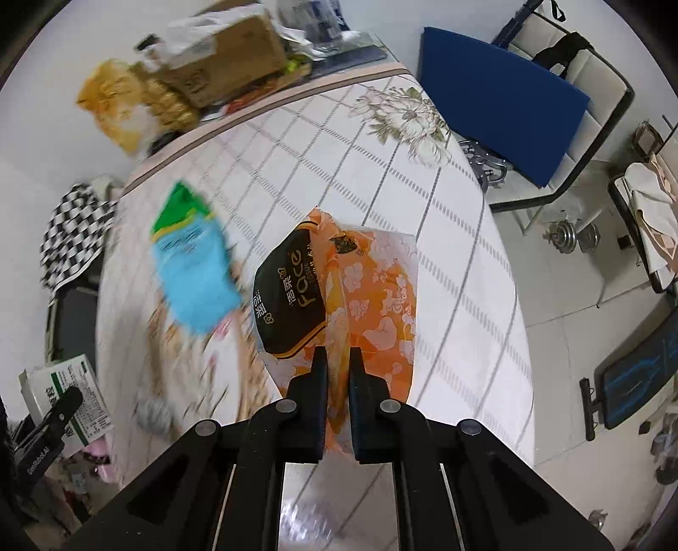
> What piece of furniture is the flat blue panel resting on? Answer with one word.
Chair
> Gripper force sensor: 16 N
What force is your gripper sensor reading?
My gripper force sensor reads 16 N.
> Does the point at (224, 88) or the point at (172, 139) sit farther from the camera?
the point at (172, 139)
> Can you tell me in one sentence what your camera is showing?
My black gripper is at an orange and black plastic packet over a table with a patterned cover, with a blue and green packet, a cardboard box and some chairs around it.
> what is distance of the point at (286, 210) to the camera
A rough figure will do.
29 cm
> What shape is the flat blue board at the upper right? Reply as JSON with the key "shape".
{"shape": "rectangle"}
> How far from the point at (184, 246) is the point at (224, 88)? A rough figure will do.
32 cm
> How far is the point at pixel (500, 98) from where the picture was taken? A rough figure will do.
40 cm
